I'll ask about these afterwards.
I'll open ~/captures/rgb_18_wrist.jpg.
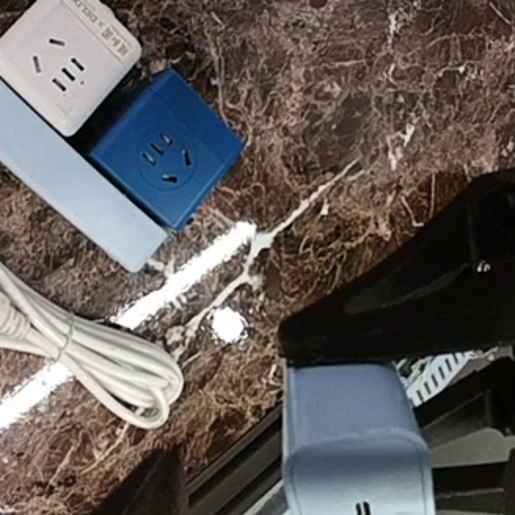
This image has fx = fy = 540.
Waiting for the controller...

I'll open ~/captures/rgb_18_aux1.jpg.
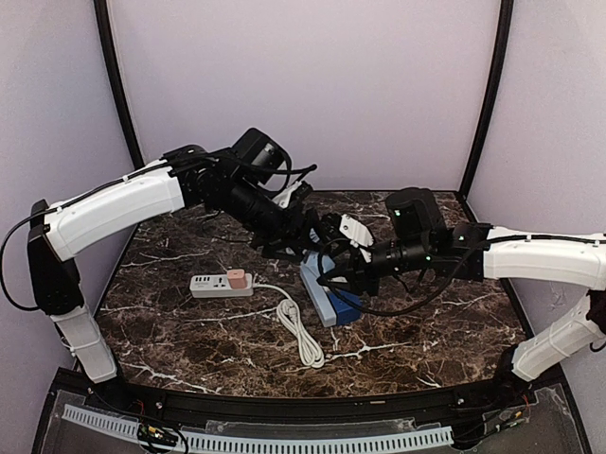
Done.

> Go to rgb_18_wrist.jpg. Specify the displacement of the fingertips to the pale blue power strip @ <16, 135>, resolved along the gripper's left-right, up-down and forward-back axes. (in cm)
Left 14.8 centimetres / up 2.4 centimetres / forward 14.0 centimetres
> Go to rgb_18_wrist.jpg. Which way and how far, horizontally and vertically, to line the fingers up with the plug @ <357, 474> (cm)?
Right 0.1 centimetres / up 0.3 centimetres
